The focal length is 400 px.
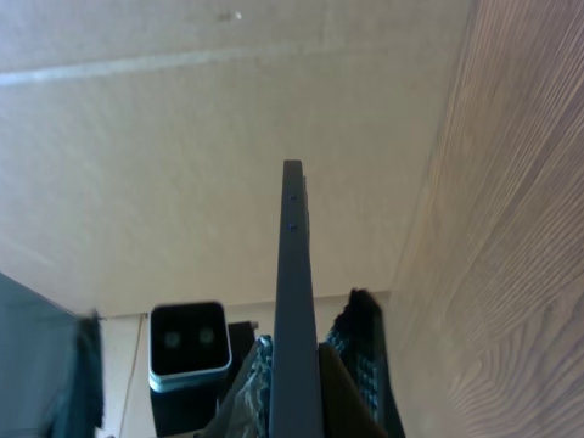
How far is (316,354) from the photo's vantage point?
7.8cm

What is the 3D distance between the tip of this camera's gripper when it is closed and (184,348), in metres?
0.137

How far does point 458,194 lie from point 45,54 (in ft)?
1.487

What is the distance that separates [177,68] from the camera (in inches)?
15.71

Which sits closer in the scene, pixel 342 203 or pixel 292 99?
pixel 292 99

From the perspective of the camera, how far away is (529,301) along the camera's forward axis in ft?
1.092

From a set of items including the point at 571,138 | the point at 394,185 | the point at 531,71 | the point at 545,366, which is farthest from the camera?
the point at 394,185

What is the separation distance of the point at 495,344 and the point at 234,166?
0.375 metres

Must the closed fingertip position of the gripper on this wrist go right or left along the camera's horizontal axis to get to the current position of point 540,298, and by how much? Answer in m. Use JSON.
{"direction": "right", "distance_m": 0.202}

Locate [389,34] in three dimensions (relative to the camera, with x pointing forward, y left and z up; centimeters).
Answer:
(37.9, -9.6, 18.0)

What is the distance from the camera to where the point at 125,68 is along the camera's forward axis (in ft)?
1.320

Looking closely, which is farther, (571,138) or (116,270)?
(116,270)

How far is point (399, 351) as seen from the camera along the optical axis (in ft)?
2.963

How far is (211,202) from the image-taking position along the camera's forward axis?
0.594m

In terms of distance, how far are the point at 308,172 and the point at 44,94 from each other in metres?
0.318

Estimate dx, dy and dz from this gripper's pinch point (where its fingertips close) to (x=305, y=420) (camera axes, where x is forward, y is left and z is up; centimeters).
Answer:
(-3.2, 0.1, 0.2)

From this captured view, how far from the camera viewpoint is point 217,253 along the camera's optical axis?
725 mm

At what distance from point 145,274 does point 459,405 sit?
0.595 meters

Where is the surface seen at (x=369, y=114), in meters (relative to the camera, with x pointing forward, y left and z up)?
(0.463, -0.092, 0.123)

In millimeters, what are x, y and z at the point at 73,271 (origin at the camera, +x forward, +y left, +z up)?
(765, 415, -101)

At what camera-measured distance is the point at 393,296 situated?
0.872m

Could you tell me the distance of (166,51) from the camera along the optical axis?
38.3 cm

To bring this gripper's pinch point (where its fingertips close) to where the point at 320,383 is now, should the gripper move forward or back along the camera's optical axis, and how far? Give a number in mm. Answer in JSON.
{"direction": "back", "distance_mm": 24}

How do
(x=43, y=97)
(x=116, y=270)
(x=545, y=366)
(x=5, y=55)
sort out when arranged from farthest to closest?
(x=116, y=270) → (x=43, y=97) → (x=5, y=55) → (x=545, y=366)

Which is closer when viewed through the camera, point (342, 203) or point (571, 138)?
point (571, 138)

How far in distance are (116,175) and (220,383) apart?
0.415 meters

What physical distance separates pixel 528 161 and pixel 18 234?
724mm
